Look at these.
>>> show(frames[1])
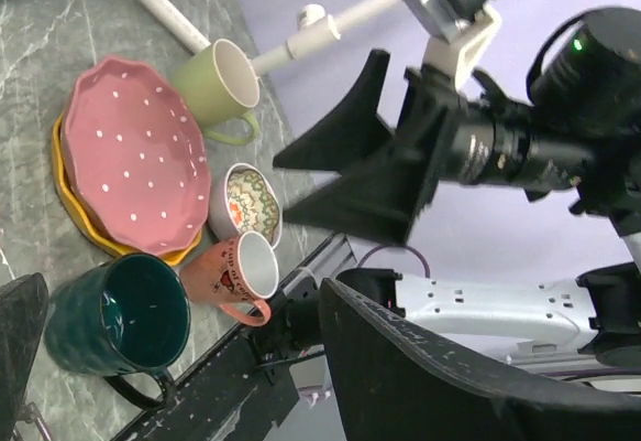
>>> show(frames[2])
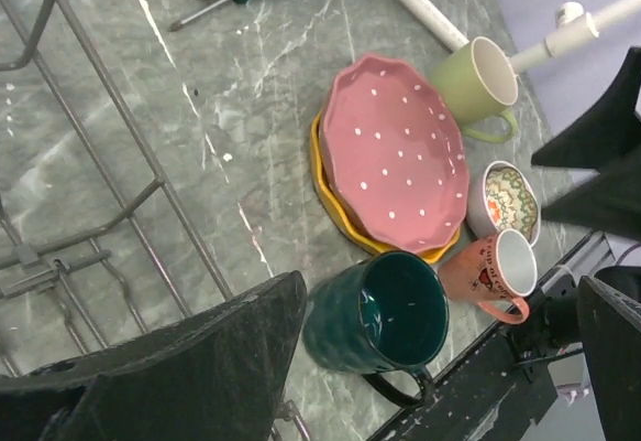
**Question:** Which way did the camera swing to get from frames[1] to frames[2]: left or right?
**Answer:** Left

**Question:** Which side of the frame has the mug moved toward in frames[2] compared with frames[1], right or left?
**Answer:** Right

